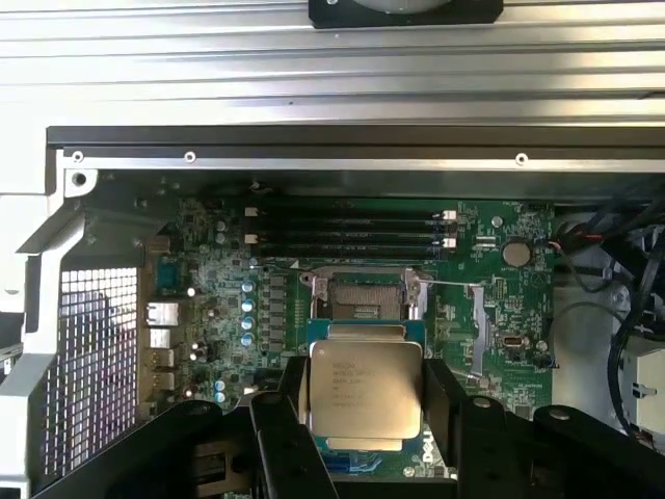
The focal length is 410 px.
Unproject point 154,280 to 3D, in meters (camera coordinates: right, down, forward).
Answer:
(-0.138, 0.020, 0.316)

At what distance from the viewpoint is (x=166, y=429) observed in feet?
0.29

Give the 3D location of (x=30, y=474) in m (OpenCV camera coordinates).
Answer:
(-0.134, 0.098, 0.180)

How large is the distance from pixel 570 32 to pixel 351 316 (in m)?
0.27

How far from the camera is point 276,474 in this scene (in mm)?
72

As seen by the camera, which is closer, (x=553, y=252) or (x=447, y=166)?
(x=447, y=166)

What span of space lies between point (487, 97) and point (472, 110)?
0.02 meters

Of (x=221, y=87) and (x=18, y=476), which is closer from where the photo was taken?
(x=18, y=476)

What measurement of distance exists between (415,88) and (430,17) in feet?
0.19

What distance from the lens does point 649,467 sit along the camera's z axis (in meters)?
0.08

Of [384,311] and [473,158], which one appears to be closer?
[473,158]

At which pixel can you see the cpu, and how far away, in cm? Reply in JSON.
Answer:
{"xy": [366, 391], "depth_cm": 13.9}

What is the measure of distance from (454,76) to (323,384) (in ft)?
0.88

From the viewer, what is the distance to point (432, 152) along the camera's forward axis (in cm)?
17.1

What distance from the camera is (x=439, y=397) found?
12.1 centimetres

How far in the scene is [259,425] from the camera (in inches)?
3.54

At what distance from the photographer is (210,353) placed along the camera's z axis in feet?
1.07

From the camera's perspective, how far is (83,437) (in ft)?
0.74
